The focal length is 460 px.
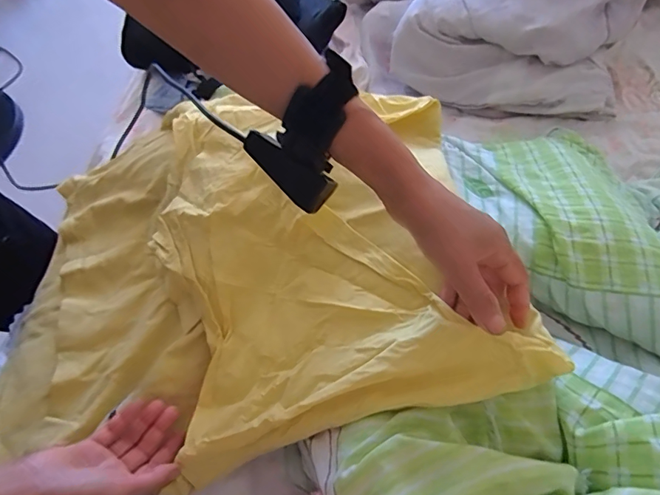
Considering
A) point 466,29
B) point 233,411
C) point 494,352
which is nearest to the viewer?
point 494,352

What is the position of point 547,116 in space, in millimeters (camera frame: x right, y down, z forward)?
(325, -195, 668)

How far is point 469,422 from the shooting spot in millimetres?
359

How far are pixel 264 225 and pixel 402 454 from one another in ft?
0.81

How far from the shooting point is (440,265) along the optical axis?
307mm

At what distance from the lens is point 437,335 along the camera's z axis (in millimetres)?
352

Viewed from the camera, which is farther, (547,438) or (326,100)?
(547,438)

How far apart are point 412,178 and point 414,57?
0.45 metres

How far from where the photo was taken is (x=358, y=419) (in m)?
0.37

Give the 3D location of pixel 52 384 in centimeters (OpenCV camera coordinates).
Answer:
(-27.9, 14.0, 49.4)

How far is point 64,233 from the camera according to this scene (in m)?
0.61

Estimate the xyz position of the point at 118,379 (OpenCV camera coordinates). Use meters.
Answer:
(-0.214, 0.136, 0.493)

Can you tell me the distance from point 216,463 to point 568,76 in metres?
0.66

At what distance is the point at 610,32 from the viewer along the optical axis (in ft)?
2.10

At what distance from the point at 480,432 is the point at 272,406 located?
180 mm

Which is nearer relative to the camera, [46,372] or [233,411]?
[233,411]

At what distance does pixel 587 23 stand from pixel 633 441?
56.6 cm

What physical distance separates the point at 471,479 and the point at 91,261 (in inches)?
19.10

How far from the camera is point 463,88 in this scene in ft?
2.17

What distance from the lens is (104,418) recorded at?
1.547 ft

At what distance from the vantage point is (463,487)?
30.8 centimetres

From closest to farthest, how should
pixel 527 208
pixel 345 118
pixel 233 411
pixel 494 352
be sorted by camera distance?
pixel 345 118 < pixel 494 352 < pixel 233 411 < pixel 527 208

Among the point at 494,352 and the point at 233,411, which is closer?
the point at 494,352
